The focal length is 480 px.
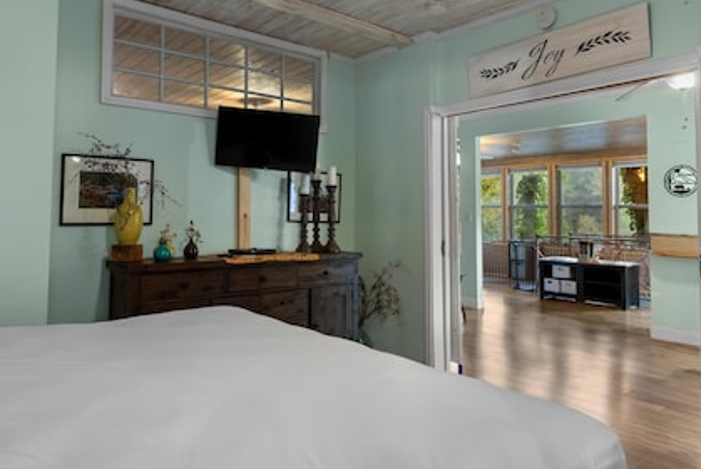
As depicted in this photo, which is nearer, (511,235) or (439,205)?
(439,205)

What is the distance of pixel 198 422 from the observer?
0.89 metres

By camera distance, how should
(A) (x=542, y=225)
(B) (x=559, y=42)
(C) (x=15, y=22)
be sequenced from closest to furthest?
(C) (x=15, y=22), (B) (x=559, y=42), (A) (x=542, y=225)

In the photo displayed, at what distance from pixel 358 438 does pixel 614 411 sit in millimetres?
2873

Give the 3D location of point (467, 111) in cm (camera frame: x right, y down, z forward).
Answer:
(84, -88, 338)

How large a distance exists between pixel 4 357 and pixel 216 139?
7.48 ft

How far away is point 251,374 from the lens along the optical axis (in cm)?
114

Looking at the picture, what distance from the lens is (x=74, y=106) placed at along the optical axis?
2856mm

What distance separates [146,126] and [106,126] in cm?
24

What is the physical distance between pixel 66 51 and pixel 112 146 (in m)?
0.58

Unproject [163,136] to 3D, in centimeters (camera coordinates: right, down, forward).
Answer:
(-123, -65, 318)

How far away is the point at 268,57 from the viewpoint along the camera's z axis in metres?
3.75

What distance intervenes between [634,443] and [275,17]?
3413 millimetres

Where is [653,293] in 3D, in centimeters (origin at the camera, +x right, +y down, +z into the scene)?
(321, 63, 501)

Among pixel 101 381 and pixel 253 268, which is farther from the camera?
pixel 253 268

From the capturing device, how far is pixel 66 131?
283 cm

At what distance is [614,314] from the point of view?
20.8ft

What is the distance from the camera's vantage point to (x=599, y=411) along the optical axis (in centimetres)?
302

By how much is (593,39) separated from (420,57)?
1.28m

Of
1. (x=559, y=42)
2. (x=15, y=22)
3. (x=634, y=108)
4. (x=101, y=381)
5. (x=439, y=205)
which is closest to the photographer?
(x=101, y=381)

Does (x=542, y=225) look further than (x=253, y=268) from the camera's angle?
Yes

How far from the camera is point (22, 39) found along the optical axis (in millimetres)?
2136

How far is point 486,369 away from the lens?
3882 millimetres
